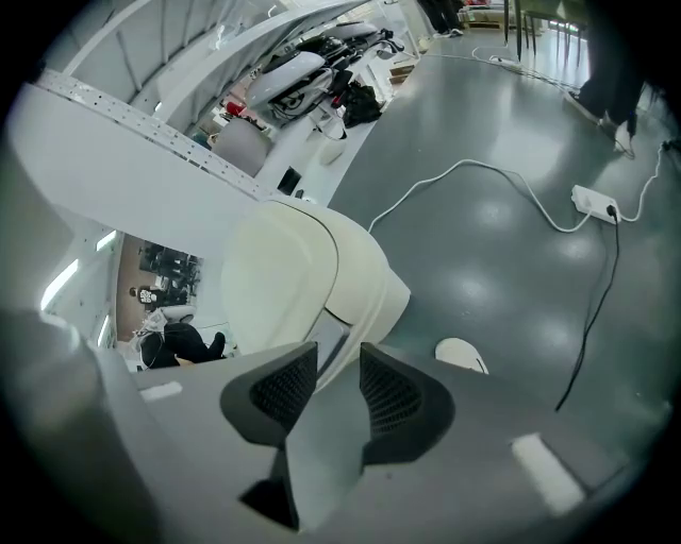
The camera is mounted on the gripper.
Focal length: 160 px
farther object (point (484,327) | point (304,182)) ... Point (304,182).
point (377,151) camera distance ... 66.6 centimetres.
point (437,261) farther than point (201,219) by ... 10.1 centimetres.
more remote of point (391,128) and point (412,258) ... Point (391,128).
point-to-point distance point (391,128)–point (304,182) ... 71.4 centimetres.
